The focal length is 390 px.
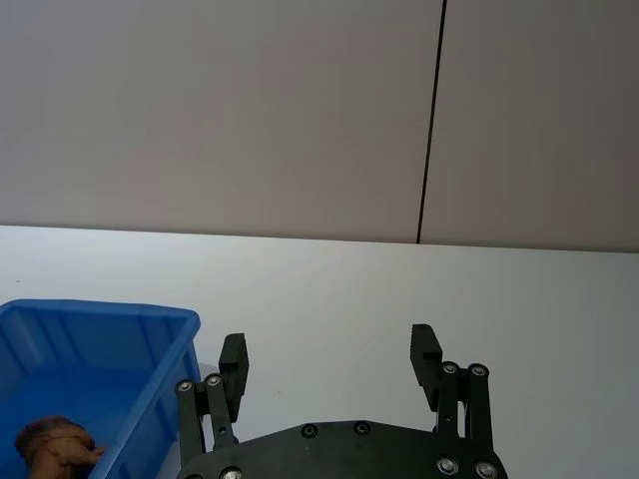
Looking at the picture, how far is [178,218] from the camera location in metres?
0.588

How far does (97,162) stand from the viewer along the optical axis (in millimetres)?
558

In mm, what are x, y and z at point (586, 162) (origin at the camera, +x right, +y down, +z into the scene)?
(325, -94, 472)

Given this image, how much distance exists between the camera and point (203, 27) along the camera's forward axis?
45.5 centimetres

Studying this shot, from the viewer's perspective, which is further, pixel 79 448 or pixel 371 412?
pixel 371 412

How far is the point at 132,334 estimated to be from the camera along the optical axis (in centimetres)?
33.4

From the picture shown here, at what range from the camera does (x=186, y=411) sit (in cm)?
13.9

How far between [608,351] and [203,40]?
0.548 meters

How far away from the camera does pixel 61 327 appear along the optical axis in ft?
1.113

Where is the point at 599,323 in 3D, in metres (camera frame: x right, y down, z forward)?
(0.296, 0.088, 0.408)

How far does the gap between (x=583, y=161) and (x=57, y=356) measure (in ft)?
1.994

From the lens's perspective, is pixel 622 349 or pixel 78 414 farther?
pixel 622 349

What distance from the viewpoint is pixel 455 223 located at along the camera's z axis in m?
0.542

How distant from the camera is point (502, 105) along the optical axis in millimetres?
456

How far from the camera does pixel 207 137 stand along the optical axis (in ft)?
1.710

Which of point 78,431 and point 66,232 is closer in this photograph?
point 78,431

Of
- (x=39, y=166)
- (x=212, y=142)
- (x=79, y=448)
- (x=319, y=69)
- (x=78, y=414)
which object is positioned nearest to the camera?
(x=79, y=448)

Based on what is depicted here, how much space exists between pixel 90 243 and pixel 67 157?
0.129 metres

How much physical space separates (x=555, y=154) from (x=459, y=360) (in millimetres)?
286

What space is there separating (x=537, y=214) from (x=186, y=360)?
1.518 feet

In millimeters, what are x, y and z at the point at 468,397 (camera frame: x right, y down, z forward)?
(55, 58, 143)

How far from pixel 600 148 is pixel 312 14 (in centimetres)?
37.1

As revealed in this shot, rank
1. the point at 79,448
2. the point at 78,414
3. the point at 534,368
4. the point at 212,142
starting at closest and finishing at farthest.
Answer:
the point at 79,448, the point at 78,414, the point at 534,368, the point at 212,142
